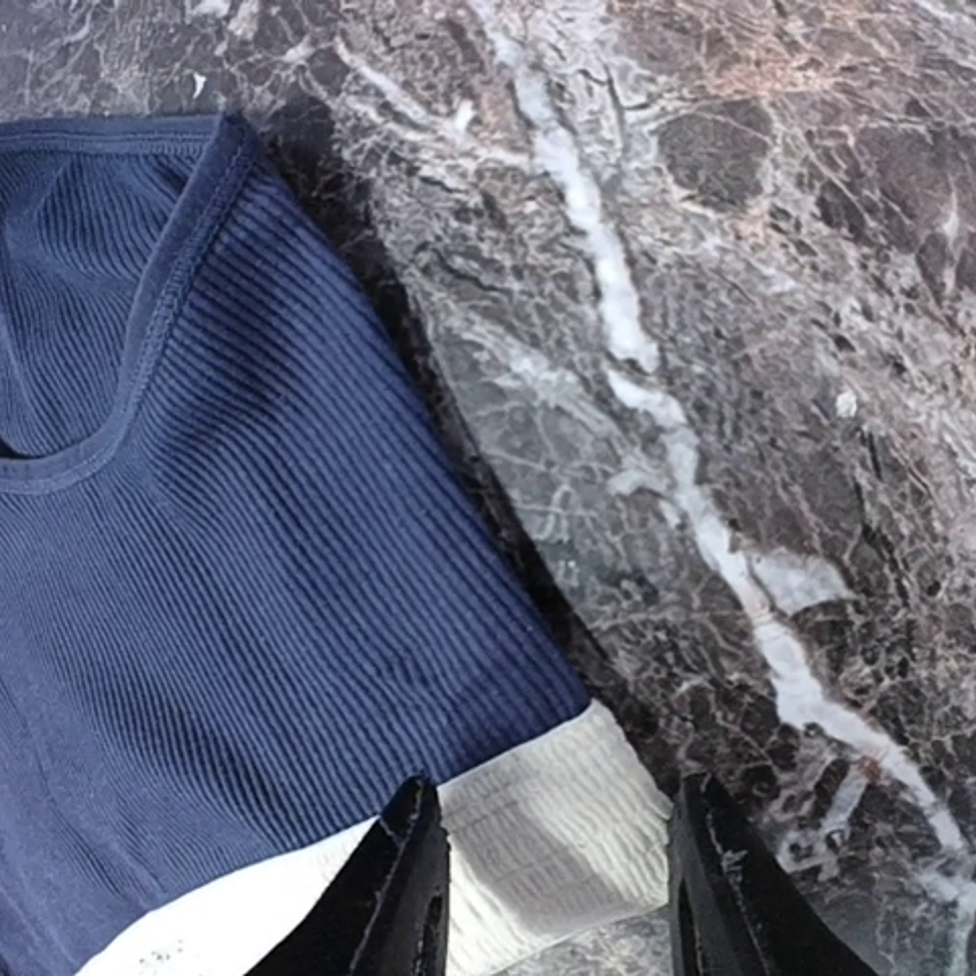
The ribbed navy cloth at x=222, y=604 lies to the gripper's left.
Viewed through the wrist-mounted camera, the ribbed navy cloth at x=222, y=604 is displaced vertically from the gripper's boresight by 0.8 in up.
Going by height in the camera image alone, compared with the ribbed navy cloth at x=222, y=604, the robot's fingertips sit lower.
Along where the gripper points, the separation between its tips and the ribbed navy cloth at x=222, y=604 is 1.1 in.
